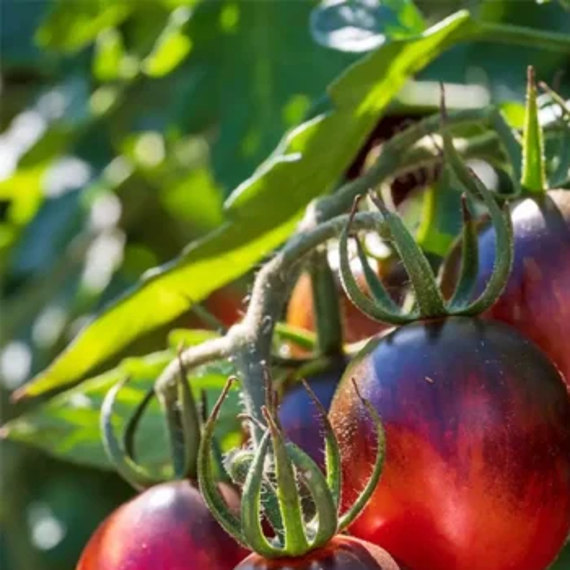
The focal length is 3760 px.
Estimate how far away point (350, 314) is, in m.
0.667
